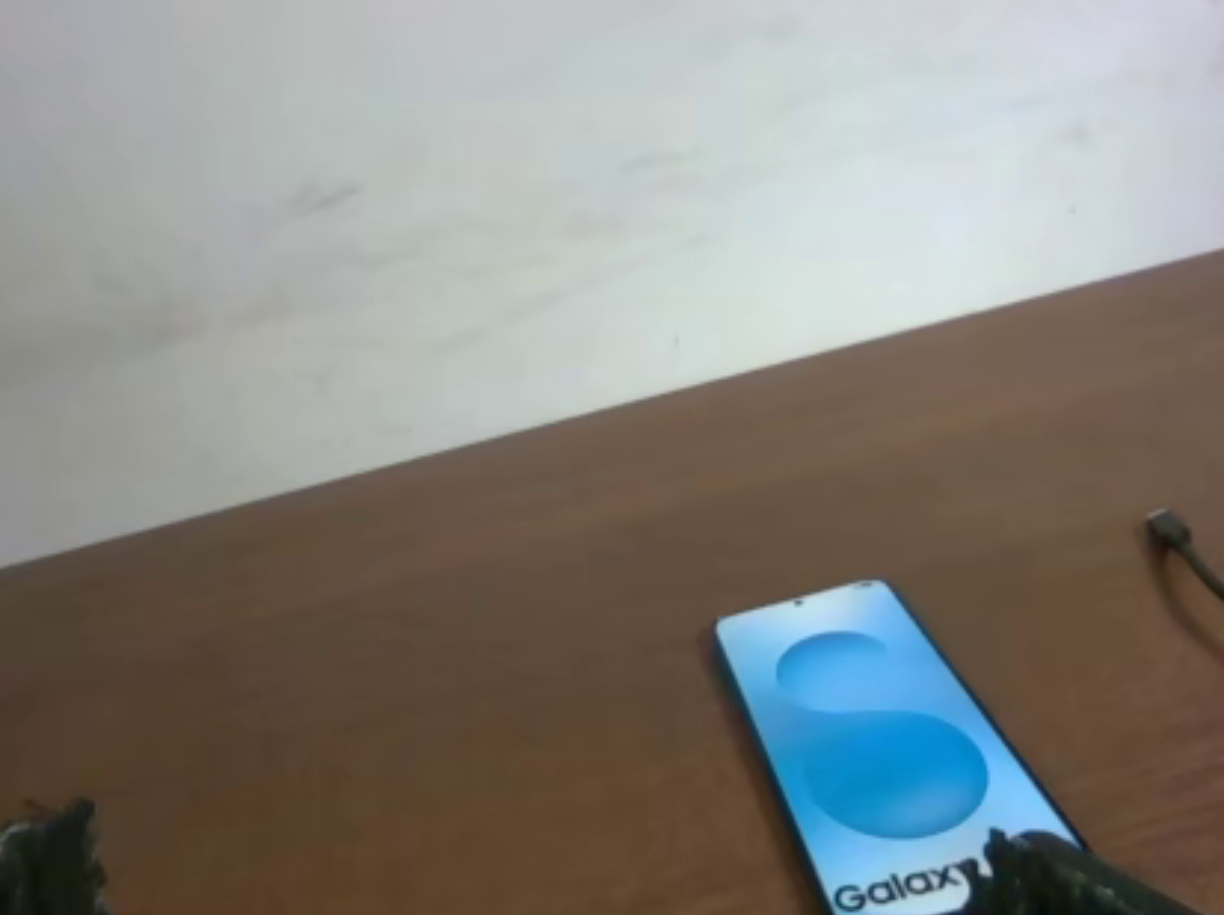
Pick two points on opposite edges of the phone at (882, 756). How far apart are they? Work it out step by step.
Real size ~ 7.7 cm
Opposite edges: (780, 798), (988, 714)
Size in the image = sqrt((988 - 780)**2 + (798 - 714)**2) = 224 px
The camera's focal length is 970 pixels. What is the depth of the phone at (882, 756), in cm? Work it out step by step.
Distance = focal length * real size / size in the image = 970 * 7.7 / 224 = 33.3 cm
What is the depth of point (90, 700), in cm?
47.3
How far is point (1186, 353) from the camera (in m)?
0.522
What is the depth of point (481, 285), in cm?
58.7
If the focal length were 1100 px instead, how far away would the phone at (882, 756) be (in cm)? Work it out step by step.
Distance = focal length * real size / size in the image = 1100 * 7.7 / 224 = 37.8 cm
